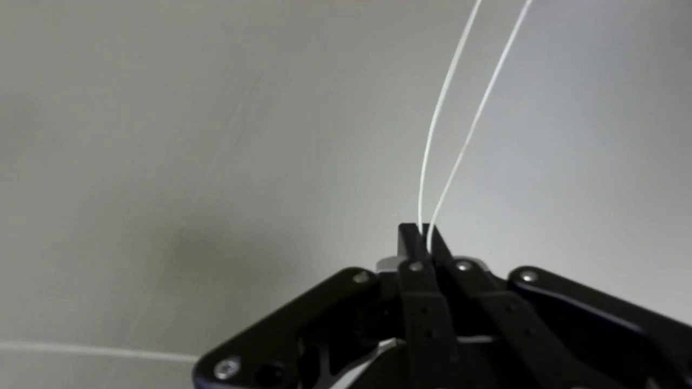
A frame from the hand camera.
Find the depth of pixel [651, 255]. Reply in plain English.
It's 44.2 cm away.
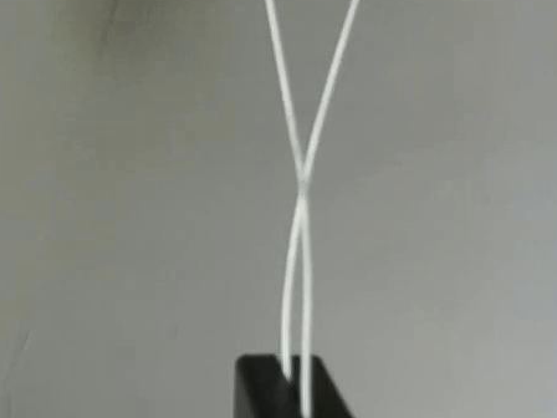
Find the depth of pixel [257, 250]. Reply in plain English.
It's 54.3 cm away.
